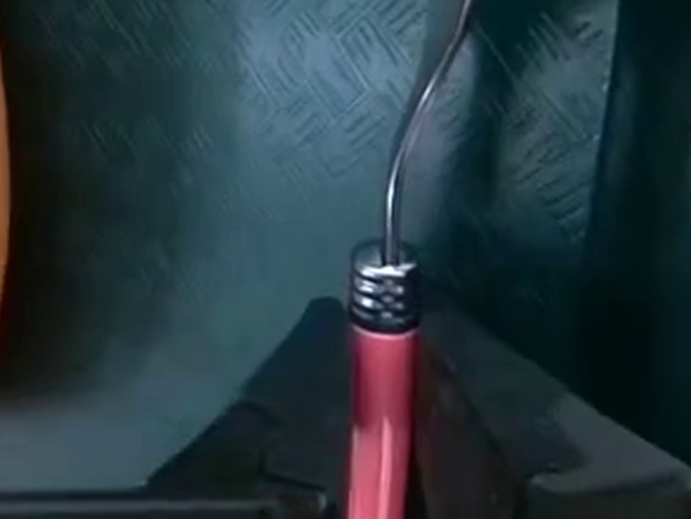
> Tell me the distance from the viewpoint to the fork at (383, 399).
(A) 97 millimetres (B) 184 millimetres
(A)
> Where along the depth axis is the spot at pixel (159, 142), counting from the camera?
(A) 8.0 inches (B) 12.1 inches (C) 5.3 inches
(C)
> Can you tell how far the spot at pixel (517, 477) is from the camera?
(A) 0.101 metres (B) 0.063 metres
(B)
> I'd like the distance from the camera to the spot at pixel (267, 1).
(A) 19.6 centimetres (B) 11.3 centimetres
(B)
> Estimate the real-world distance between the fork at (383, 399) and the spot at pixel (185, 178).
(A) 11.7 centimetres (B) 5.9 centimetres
(B)
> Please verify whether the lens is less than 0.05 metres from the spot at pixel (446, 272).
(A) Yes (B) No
(B)
